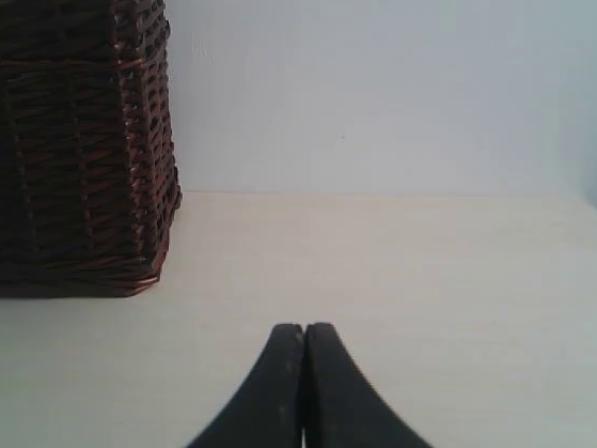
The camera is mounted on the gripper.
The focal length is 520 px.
Query: Figure out whether the surface at (137, 101) or the surface at (253, 243) is nearer the camera. Return JSON.
Result: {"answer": "surface at (137, 101)"}
Query: Report the depth value at the surface at (119, 331). In mm, please. Roughly is fine. Return JSON.
Result: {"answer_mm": 408}
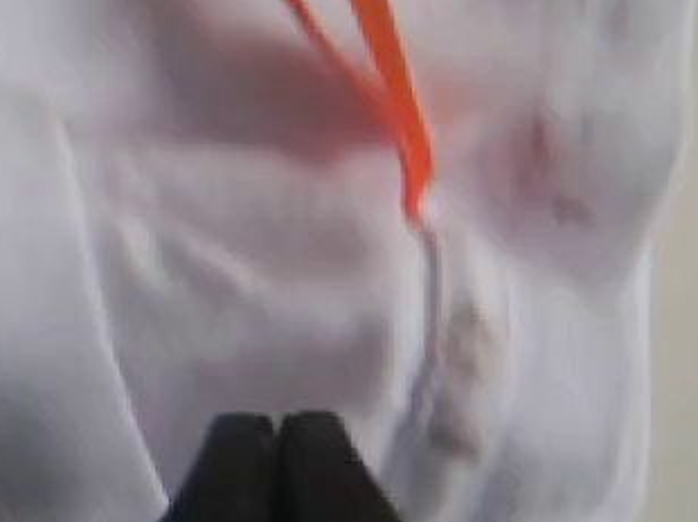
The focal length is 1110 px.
Query: Report the depth value at the surface at (142, 145). In mm, please. Roughly is fine. Return JSON.
Result: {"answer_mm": 159}
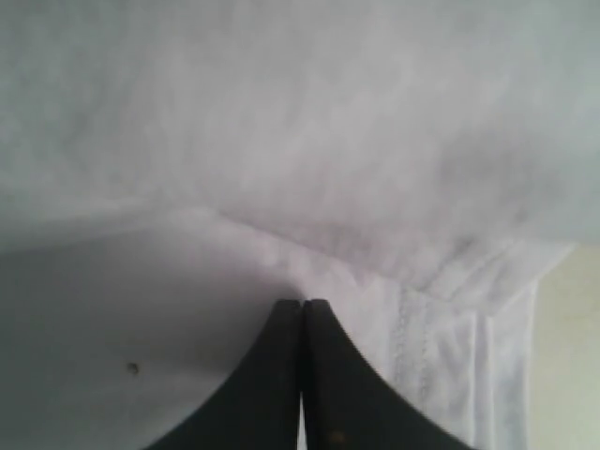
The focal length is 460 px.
Query: Report the depth value at the surface at (454, 361). In mm, please. Roughly is fine. Return JSON.
Result: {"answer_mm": 130}
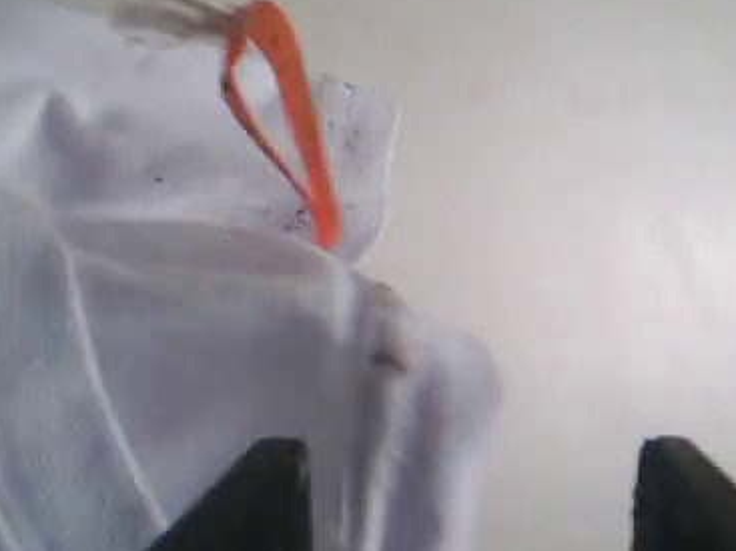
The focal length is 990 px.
Query: Report the depth value at the surface at (486, 257). In mm, please. Roughly is fine. Return JSON.
Result: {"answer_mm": 284}
